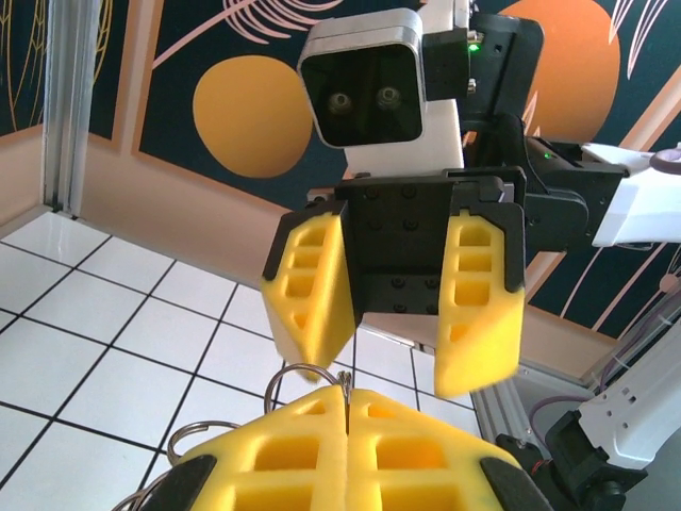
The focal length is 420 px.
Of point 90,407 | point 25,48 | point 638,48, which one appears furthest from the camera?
point 638,48

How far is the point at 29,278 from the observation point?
0.507 meters

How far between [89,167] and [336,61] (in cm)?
65.7

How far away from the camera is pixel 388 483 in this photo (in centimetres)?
5.8

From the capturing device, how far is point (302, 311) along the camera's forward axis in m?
0.142

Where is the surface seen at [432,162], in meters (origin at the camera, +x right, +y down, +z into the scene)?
(0.041, -0.042, 0.185)

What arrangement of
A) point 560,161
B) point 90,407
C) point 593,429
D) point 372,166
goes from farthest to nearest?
point 593,429, point 90,407, point 560,161, point 372,166

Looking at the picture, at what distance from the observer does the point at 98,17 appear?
21.83 inches

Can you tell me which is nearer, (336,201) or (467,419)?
(336,201)

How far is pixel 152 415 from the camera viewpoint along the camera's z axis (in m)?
0.430

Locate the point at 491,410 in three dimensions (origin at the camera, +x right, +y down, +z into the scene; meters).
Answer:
(0.237, 0.236, 0.649)

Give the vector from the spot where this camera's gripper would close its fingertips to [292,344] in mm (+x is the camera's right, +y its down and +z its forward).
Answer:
(-17, -6, 45)

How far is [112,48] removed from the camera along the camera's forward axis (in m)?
0.577

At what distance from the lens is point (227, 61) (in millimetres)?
579

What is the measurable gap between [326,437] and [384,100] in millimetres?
123

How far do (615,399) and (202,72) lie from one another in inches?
25.66

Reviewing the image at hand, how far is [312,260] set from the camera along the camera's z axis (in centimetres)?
16.0

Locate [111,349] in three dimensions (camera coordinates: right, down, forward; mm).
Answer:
(-258, 104, 474)

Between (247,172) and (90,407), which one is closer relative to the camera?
(90,407)

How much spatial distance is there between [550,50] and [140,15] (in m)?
0.545

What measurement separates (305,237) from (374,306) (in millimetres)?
62

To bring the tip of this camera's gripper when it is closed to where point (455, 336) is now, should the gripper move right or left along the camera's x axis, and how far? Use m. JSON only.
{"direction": "right", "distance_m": 0.034}

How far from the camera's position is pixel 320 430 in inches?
2.84

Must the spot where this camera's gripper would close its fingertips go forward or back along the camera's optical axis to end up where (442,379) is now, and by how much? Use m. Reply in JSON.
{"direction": "forward", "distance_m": 0.027}

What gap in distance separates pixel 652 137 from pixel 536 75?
202mm

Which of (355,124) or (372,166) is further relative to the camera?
(372,166)

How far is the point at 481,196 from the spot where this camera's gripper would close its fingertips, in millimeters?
103
